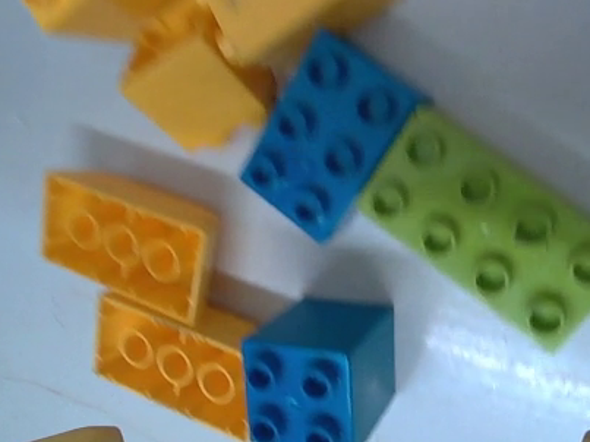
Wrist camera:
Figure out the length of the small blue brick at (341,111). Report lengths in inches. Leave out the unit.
1.9

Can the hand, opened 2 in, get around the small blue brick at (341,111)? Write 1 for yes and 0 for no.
1

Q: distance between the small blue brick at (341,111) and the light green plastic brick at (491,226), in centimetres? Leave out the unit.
4.8

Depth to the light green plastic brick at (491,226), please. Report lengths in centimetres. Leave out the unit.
14.2

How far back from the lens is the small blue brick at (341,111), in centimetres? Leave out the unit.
15.0

